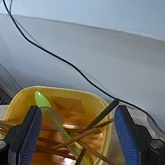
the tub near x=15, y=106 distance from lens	25.0cm
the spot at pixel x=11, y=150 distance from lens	7.4cm
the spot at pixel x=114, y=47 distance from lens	24.6cm
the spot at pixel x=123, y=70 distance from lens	28.2cm
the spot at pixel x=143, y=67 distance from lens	25.4cm
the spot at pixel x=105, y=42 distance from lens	24.6cm
